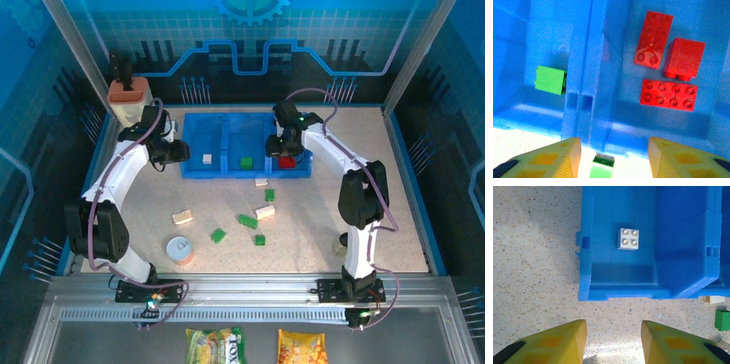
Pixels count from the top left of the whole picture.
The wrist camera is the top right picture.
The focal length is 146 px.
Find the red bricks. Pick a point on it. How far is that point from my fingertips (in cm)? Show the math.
Where the fingertips would meet: pixel (614, 144), depth ≈ 9.3 cm
Red bricks: pixel (668, 94), depth ≈ 17.3 cm
Ahead = object depth - fingertip depth = 17.3 - 9.3 = 8.0 cm
Right of the fingertips ≈ 6.5 cm
Down from the fingertips ≈ -3.0 cm
Distance = √(ahead² + right² + down²) = √(8.0² + 6.5² + (-3.0)²) = 10.7 cm
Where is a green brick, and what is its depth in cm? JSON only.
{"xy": [602, 168], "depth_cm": 20.6}
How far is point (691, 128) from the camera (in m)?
0.191
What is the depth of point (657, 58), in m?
0.167
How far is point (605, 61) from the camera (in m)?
0.107
